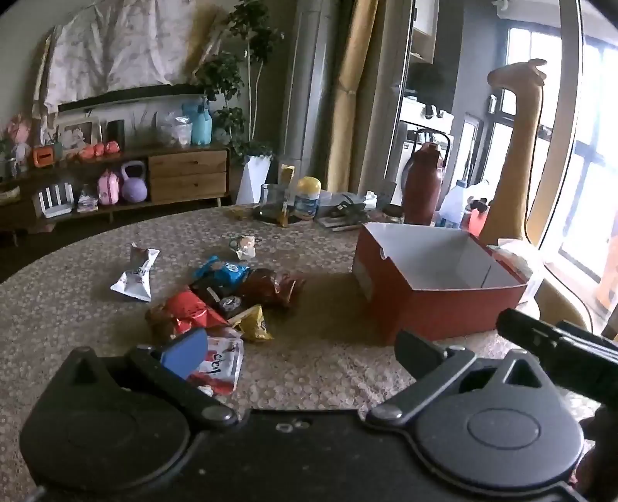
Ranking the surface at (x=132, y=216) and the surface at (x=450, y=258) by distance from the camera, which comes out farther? The more distant is the surface at (x=132, y=216).
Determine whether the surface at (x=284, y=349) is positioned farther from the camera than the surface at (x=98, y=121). nope
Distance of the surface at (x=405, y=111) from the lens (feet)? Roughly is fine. Somewhere near 6 feet.
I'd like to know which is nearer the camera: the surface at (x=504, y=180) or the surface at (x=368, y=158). Looks like the surface at (x=504, y=180).
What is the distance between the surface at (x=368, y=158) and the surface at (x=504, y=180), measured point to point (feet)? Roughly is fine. About 3 feet.
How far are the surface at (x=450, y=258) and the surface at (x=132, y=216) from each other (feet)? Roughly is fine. ~6 feet
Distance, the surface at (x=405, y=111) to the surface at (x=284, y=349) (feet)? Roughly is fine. They're about 6 feet apart.
